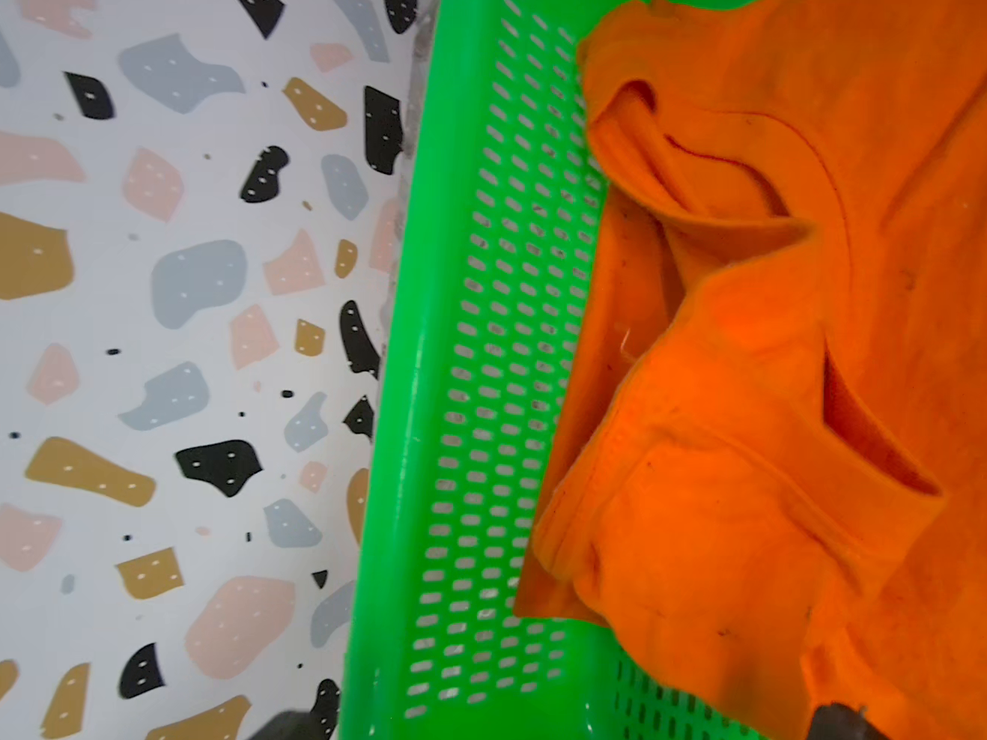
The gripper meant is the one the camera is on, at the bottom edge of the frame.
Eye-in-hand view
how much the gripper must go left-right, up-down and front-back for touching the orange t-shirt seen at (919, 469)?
You'd move 3.9 inches right, 0.8 inches up and 2.3 inches forward.
